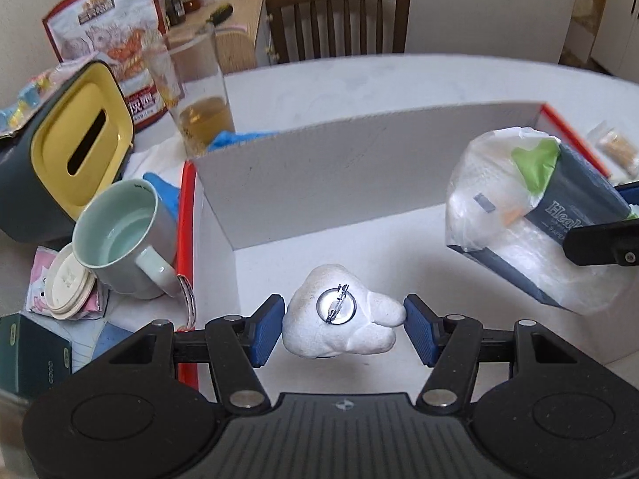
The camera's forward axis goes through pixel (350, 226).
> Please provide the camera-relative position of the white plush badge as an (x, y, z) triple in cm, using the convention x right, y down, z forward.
(-0.4, 4.0, 14.0)
